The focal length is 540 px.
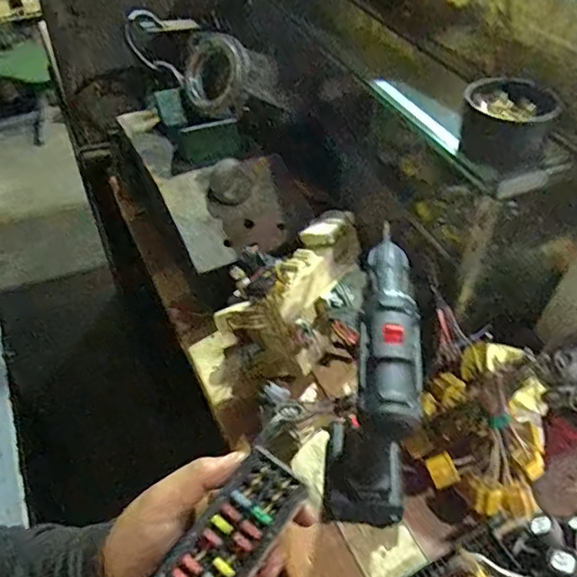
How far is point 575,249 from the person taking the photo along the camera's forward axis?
0.602 m

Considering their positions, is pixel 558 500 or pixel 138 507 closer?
pixel 138 507

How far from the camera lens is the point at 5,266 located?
216.2 centimetres

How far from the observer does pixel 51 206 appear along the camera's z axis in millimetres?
2354

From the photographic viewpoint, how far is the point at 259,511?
0.280 m

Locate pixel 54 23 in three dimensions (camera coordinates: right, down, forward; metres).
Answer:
(-0.379, -0.427, 0.908)

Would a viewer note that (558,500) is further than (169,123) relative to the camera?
No

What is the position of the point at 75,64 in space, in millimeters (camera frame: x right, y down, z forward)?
(-372, -389, 973)

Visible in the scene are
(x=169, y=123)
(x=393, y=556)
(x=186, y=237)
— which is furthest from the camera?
(x=169, y=123)

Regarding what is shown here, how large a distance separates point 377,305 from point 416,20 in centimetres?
52.1

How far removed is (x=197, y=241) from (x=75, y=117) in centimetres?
49.6

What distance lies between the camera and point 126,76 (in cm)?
103.5

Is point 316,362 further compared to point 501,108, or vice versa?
point 316,362

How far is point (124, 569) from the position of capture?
0.912ft

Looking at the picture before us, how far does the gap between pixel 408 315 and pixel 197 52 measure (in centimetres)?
53.7

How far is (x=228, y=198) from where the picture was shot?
2.394 feet

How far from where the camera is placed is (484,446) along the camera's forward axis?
500 millimetres

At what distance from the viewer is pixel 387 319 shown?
43.1 centimetres

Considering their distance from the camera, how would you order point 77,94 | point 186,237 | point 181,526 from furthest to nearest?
point 77,94 > point 186,237 > point 181,526

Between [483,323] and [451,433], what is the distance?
0.189 m

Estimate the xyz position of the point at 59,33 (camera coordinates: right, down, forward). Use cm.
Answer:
(-37.4, -41.3, 91.1)

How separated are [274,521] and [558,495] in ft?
1.299

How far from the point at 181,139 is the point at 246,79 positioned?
0.124 metres
